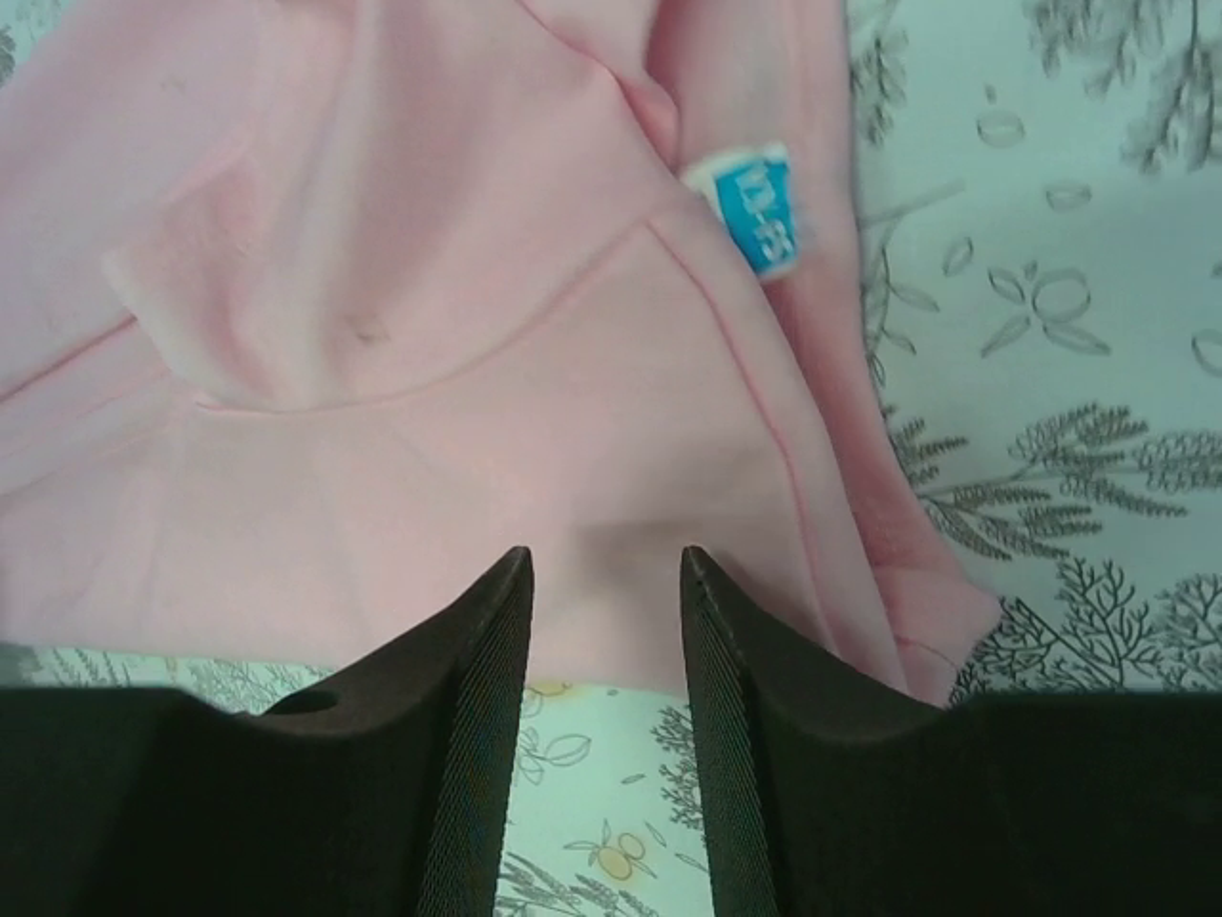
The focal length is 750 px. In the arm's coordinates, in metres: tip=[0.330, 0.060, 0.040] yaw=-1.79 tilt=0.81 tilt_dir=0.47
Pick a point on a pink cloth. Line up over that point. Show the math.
Pink cloth: pixel (371, 295)
Where the gripper would land: (668, 526)
Error right in the image ≈ -0.082 m
Error up in the image ≈ 0.048 m
Image right, in the arm's axes = (cos(yaw), sin(yaw)) = (cos(-1.79), sin(-1.79)) = (-0.217, -0.976)
Image up, in the arm's axes = (-sin(yaw), cos(yaw)) = (0.976, -0.217)
Move = error right * image right + error up * image up = -0.082 * (-0.217, -0.976) + 0.048 * (0.976, -0.217) = (0.065, 0.070) m
Target = tip + move = (0.330, 0.060) + (0.065, 0.070) = (0.395, 0.130) m
Length of the move = sqrt(0.065^2 + 0.070^2) = 0.096 m
Lined up before the move (within 0.02 m)? 0.096 >= 0.02, so no
